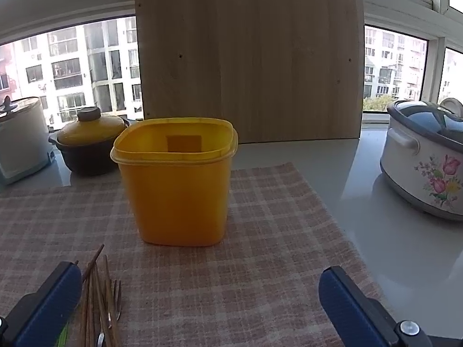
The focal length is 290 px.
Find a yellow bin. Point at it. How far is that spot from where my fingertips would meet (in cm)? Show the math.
Where the fingertips would meet: at (200, 259), depth ≈ 12.9 cm
Yellow bin: at (176, 162), depth ≈ 29.6 cm
Forward = object depth − fingertip depth = 29.6 − 12.9 = 16.7 cm
Right of the fingertips ≈ -2.4 cm
Down from the fingertips ≈ -5.5 cm
Straight-line distance = √(forward² + right² + down²) = √(16.7² + (-2.4)² + (-5.5)²) = 17.7 cm
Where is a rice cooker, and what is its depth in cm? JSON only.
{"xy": [13, 131], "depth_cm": 50.4}
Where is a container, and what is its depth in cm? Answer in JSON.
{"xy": [83, 141], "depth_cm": 51.5}
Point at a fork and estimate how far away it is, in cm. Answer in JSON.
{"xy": [116, 282], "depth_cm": 32.5}
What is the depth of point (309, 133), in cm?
66.7
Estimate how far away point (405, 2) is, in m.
0.547
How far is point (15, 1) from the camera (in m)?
0.486
